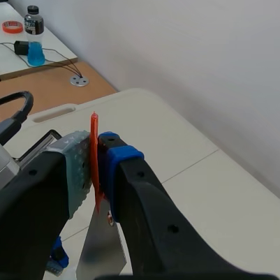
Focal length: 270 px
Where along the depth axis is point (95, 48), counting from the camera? About 1090 mm from the camera.
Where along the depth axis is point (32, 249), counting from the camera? About 81 mm from the camera.
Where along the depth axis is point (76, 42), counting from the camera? About 1187 mm from the camera.
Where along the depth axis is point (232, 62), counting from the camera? About 681 mm from the camera.
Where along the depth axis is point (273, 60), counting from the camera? About 610 mm from the camera.
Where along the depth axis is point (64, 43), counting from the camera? About 1263 mm from the camera.
